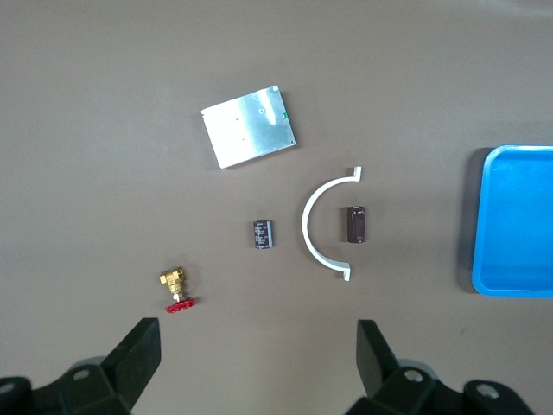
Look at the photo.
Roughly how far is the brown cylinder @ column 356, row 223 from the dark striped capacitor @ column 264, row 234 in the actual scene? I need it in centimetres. 16 cm.
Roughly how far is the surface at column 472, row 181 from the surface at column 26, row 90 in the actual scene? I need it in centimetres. 79 cm.
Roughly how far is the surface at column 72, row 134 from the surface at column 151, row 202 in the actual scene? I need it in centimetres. 18 cm.
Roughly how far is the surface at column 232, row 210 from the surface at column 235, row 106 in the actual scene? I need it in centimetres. 18 cm.
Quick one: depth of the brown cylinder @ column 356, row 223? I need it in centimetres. 57 cm.
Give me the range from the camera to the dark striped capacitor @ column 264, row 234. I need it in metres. 0.57 m.
